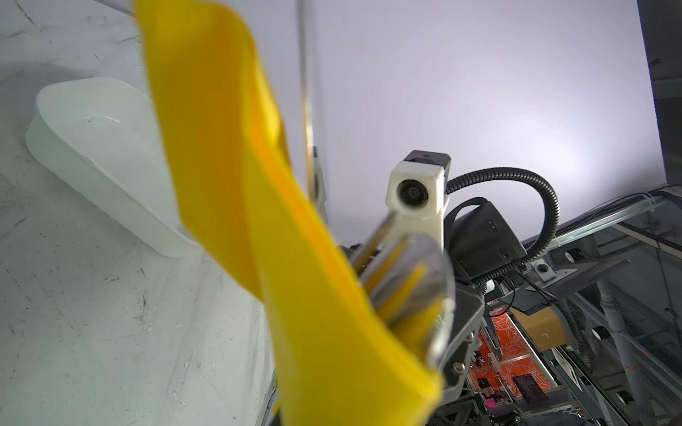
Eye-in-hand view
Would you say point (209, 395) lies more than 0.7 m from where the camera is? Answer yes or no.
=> No.
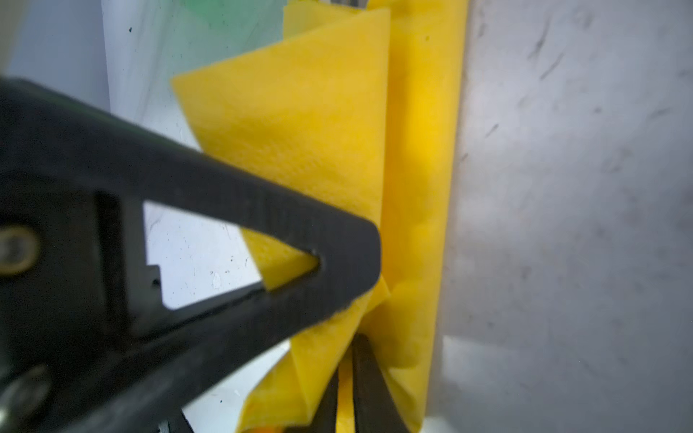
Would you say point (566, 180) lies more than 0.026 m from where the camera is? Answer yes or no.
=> Yes.
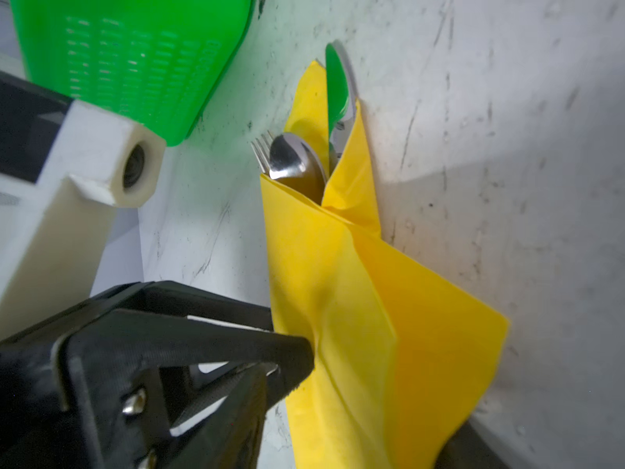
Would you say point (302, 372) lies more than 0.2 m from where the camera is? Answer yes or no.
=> No.
